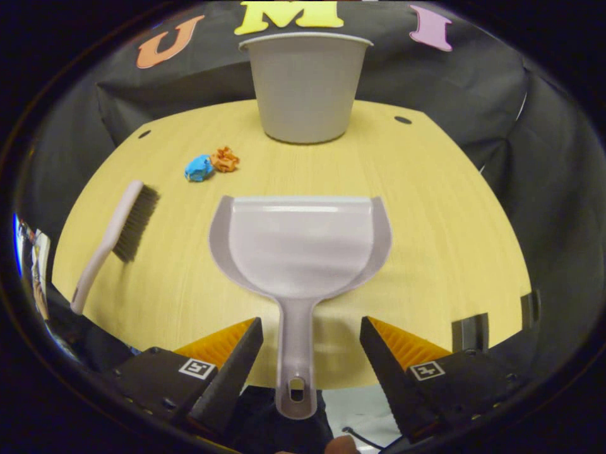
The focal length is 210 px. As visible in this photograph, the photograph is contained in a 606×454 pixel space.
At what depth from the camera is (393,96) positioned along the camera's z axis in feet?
1.914

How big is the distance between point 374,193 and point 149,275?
364 mm

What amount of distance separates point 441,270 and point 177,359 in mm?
289

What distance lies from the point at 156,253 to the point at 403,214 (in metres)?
0.371

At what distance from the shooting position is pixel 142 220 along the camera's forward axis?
0.287m

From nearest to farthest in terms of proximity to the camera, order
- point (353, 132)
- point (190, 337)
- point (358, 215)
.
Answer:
1. point (190, 337)
2. point (358, 215)
3. point (353, 132)

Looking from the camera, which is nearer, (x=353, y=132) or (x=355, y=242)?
(x=355, y=242)

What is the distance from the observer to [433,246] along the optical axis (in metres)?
0.243

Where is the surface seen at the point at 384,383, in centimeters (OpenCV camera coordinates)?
(4.3, 9.3, 7.3)

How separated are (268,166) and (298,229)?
16.2 centimetres

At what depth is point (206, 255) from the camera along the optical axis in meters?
0.251

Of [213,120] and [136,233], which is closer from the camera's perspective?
[136,233]

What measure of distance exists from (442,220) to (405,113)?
0.499 meters

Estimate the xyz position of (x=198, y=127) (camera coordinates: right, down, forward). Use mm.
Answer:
(-292, -325, 470)

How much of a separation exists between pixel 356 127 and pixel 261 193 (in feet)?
1.003

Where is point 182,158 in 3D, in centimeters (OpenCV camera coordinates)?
(-26.5, -17.8, 38.1)

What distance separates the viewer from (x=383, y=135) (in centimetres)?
41.3

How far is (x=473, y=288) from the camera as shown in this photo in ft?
0.664

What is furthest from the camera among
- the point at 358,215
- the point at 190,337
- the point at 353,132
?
the point at 353,132

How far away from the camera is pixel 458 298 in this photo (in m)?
0.197

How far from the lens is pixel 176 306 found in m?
0.208

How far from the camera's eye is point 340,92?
28.3cm
